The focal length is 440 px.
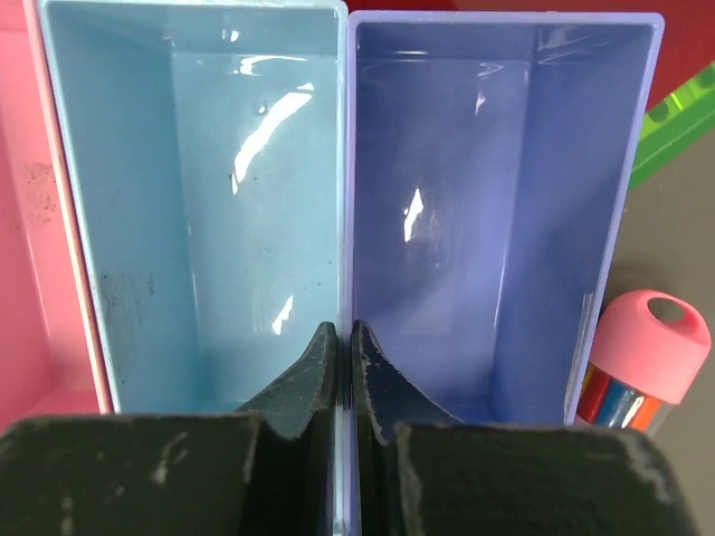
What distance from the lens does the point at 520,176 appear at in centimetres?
17.3

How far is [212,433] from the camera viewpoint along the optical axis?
1.29 inches

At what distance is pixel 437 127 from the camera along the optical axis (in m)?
0.169

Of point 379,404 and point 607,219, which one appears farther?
point 607,219

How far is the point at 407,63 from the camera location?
0.161 meters

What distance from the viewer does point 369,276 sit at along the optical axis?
19.1 cm

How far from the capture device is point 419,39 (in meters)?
0.123

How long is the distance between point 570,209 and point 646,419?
111mm

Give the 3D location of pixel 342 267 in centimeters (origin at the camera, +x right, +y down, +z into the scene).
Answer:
(-0.4, -0.1, 11.9)

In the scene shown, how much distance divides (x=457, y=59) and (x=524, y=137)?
1.54 inches

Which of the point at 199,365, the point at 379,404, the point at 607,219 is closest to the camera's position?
the point at 379,404

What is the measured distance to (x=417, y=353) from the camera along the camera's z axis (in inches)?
7.98

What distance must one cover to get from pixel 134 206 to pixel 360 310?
99 mm

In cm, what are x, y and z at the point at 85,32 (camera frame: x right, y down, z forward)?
(-7.4, -6.5, 11.8)

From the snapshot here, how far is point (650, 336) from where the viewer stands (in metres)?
0.181

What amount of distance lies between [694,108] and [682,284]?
0.271 feet

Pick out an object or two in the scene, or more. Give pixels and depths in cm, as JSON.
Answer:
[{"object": "light blue bin", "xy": [201, 201], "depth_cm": 17.9}, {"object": "purple-blue bin", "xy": [492, 201], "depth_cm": 17.9}, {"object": "pink-capped bottle", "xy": [648, 348], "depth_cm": 18.1}]

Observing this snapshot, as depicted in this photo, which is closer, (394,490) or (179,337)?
(394,490)
